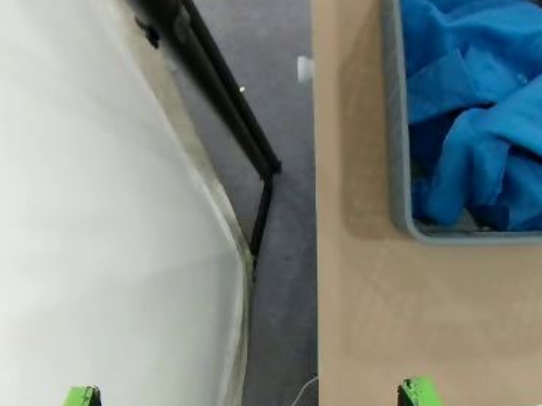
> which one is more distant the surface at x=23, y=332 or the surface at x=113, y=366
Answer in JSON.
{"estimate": "surface at x=113, y=366"}
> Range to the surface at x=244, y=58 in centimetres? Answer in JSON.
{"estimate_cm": 145.0}
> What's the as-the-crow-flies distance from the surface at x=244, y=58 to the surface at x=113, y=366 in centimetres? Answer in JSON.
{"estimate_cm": 100.3}
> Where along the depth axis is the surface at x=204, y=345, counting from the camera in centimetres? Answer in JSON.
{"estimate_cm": 106.5}
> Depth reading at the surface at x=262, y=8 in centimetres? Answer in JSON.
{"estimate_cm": 145.4}
